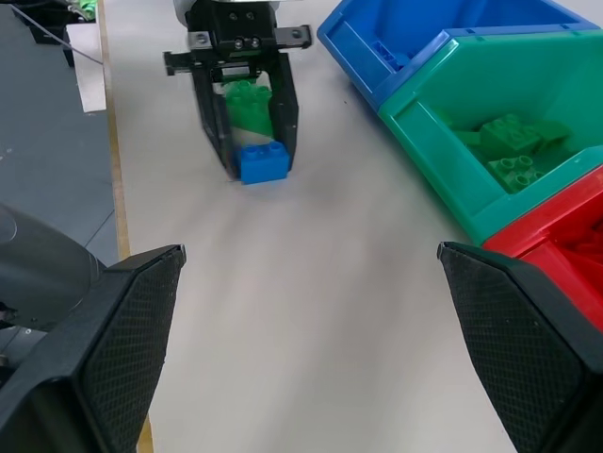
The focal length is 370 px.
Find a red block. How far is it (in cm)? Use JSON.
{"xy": [558, 236], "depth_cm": 19.1}
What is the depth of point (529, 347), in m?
0.066
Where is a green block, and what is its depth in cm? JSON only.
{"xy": [248, 99], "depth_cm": 26.6}
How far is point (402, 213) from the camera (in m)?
0.241
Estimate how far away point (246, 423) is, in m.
0.160
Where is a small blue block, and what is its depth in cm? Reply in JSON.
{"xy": [262, 162], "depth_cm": 23.5}
